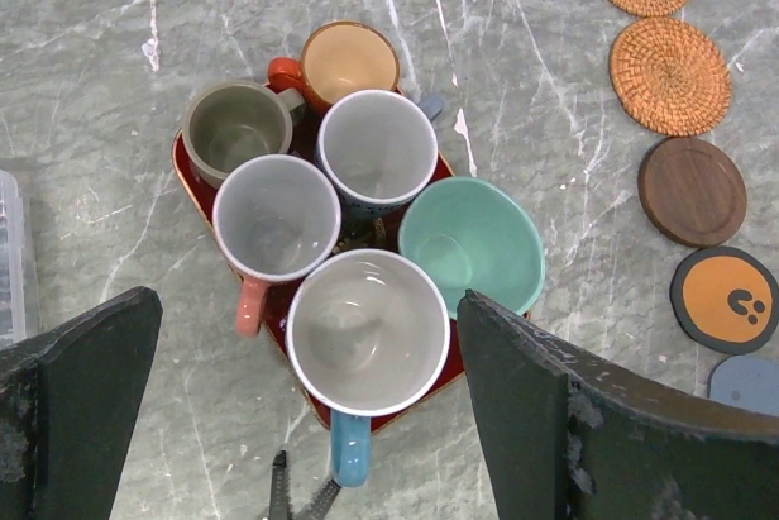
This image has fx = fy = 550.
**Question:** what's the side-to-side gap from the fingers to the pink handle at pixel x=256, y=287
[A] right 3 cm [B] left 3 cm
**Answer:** B

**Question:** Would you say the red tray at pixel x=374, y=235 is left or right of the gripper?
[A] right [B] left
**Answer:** A

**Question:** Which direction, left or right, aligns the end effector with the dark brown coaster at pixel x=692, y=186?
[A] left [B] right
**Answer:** B

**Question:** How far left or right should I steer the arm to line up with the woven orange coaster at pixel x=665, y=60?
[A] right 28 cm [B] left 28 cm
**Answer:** A

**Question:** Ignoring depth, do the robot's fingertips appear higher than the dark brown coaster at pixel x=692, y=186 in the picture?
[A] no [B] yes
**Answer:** A

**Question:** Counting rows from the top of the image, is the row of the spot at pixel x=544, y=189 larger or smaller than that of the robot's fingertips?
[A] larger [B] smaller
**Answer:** B

